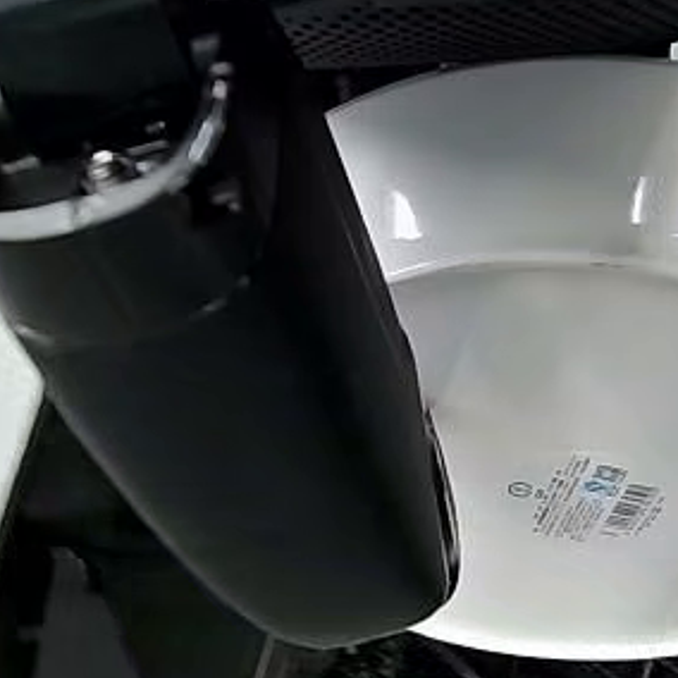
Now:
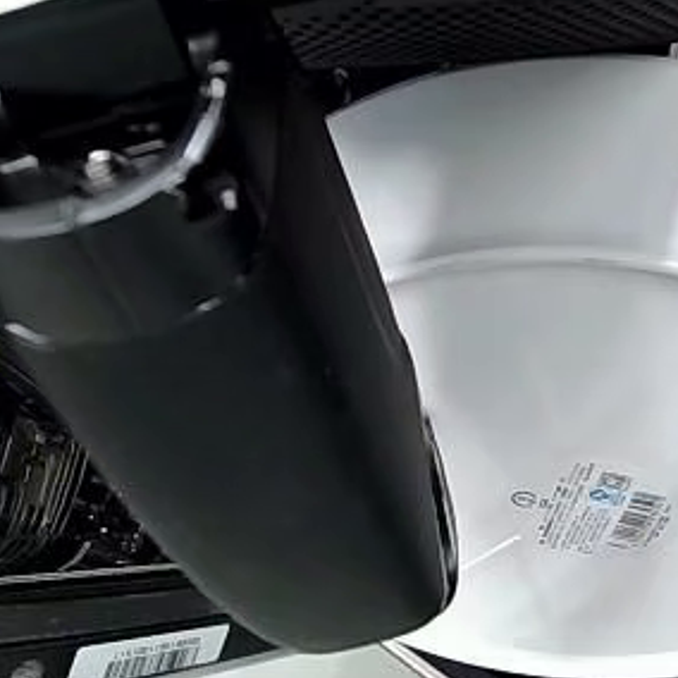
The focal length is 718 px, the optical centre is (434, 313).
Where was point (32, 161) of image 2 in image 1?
on the gripper
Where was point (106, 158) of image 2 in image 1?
on the gripper
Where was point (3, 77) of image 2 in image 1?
on the gripper
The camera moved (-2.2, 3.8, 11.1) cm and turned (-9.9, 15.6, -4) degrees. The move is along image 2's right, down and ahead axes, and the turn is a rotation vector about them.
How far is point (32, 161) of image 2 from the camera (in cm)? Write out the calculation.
In image 1: it moves with the camera, so can't triangulate
Depth: about 5.5 cm
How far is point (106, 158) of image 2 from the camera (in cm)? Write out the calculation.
In image 1: it moves with the camera, so can't triangulate
Depth: about 5.4 cm
